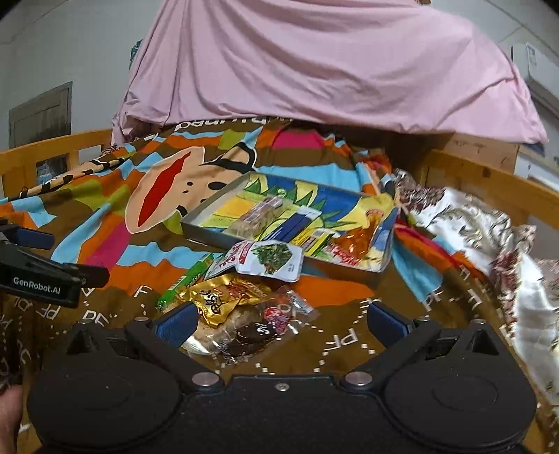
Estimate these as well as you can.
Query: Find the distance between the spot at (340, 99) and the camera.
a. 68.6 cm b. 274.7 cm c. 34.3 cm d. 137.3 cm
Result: a
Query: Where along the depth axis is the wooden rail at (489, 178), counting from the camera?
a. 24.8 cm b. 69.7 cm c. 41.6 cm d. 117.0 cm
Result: c
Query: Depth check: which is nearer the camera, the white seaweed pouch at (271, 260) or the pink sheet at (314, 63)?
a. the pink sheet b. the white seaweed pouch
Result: b
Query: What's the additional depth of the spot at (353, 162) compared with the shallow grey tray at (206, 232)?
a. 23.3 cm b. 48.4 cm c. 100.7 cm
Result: a
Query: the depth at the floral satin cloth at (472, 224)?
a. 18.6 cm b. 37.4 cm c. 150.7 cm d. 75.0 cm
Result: b
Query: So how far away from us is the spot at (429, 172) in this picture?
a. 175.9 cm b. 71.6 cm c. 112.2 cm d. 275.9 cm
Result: b
